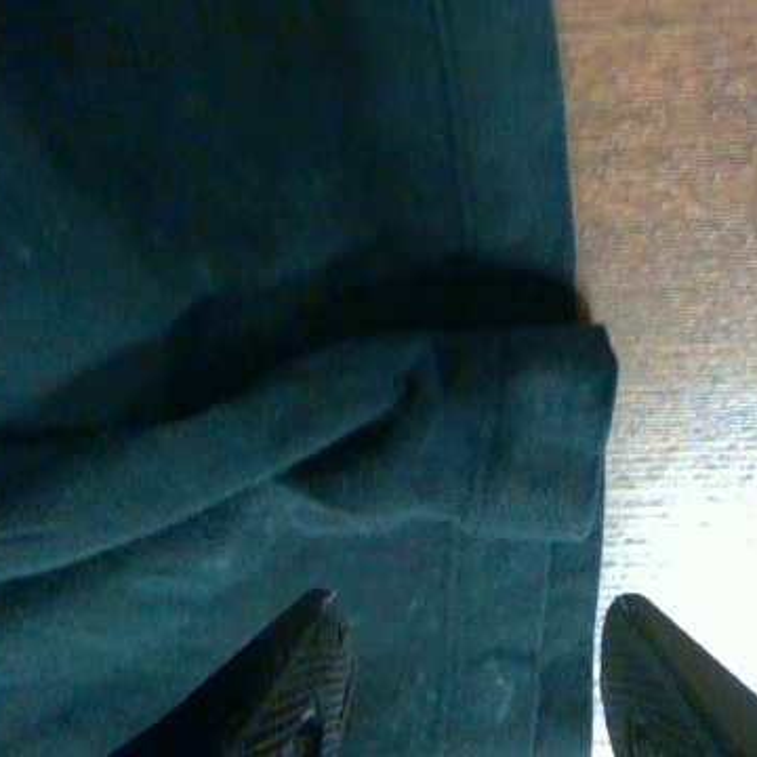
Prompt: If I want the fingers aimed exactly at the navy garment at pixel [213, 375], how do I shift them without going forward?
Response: 59mm to the left, then 7mm up

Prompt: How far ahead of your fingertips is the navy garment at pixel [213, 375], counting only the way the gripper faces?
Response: 69mm

